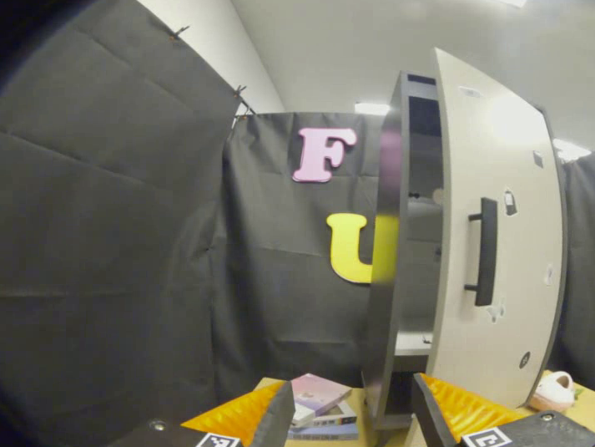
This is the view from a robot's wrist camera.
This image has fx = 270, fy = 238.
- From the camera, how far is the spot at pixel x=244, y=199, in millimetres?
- approximately 1242 mm
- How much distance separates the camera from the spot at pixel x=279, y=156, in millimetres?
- approximately 1340 mm
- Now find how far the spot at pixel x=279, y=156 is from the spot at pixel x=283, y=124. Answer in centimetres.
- approximately 24.8 cm
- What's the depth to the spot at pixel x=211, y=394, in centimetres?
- approximately 94.0 cm
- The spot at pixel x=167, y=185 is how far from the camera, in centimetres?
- approximately 93.3 cm
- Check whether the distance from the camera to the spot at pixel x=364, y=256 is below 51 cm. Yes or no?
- no
